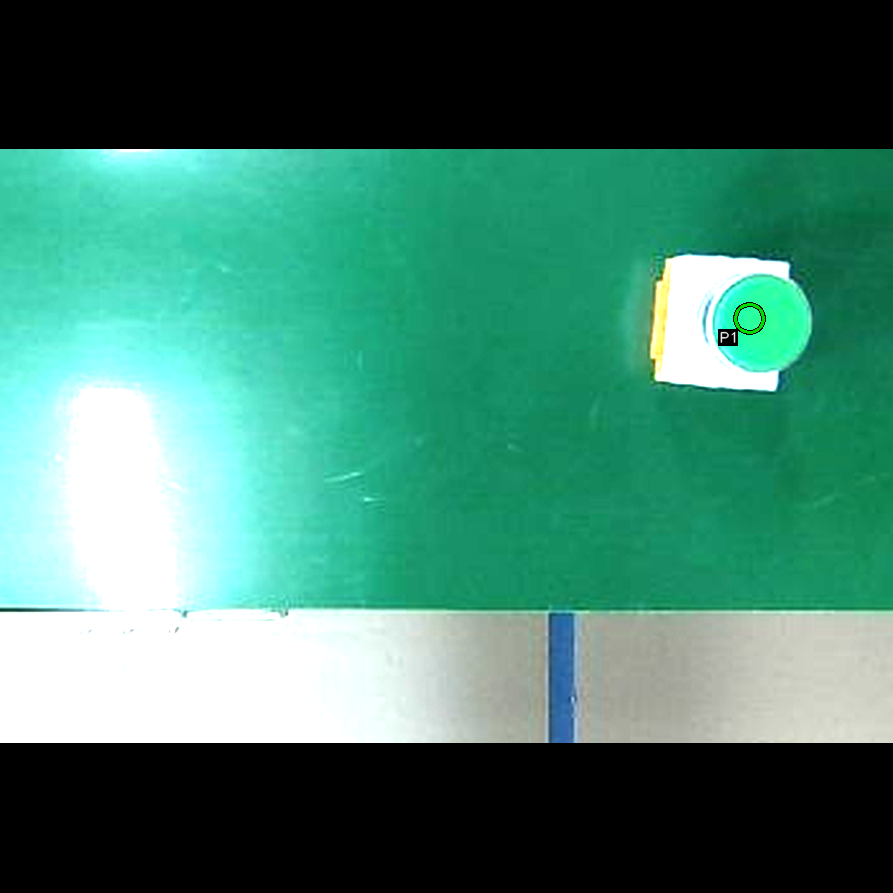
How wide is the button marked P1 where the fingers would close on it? In reality, the button marked P1 is 0.029 metres wide.
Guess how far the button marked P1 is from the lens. Along the camera's viewing axis, the button marked P1 is 0.334 metres out.
